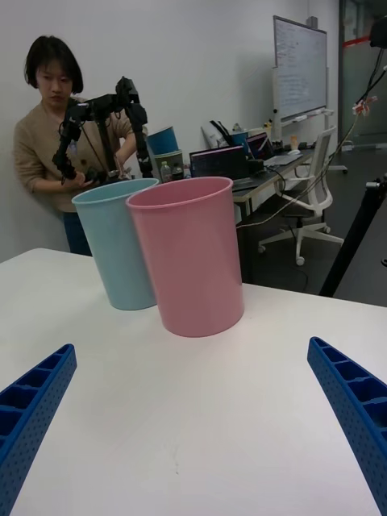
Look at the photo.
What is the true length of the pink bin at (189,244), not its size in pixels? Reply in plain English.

At its longest, the pink bin at (189,244) measures roughly 26.7 centimetres.

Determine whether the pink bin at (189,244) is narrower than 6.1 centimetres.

nope

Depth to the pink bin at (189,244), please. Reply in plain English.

From where the picture was taken, the pink bin at (189,244) is about 43.6 centimetres away.

